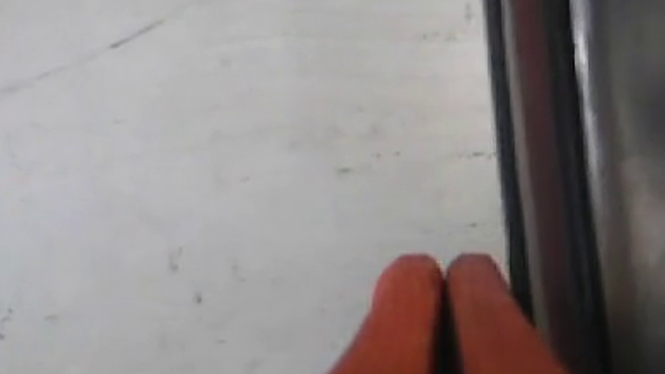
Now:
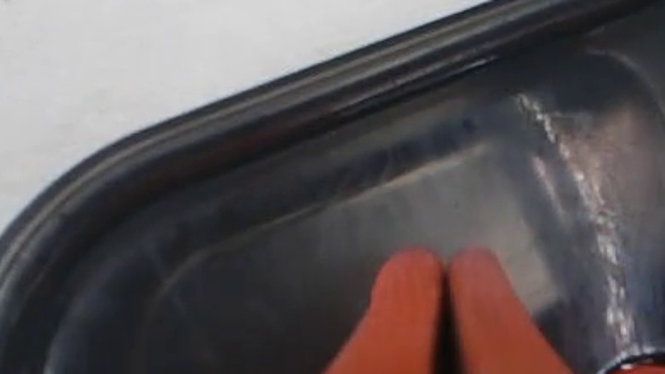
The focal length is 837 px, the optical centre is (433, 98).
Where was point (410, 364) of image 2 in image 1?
on the gripper
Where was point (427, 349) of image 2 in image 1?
on the gripper
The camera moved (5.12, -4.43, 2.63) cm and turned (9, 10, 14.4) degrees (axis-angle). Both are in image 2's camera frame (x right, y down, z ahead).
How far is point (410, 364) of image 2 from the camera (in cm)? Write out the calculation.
Match in image 1: it moves with the camera, so can't triangulate
Depth by eye ~ 8.7 cm
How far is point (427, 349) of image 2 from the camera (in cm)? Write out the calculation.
Match in image 1: it moves with the camera, so can't triangulate
Depth by eye ~ 9.0 cm
